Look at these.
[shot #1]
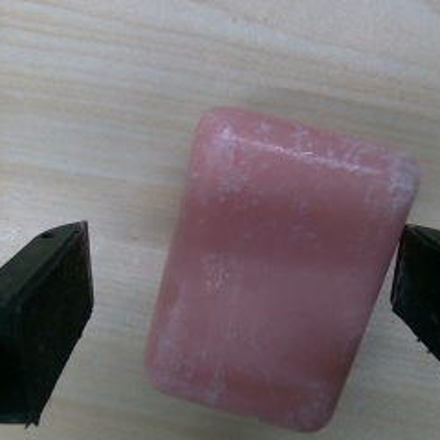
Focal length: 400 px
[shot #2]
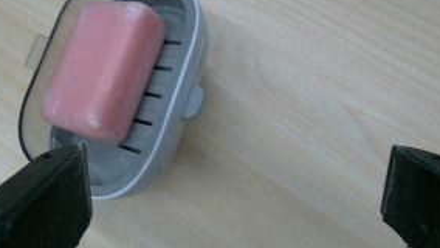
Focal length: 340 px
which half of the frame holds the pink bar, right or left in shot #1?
Right.
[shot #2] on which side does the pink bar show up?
Left.
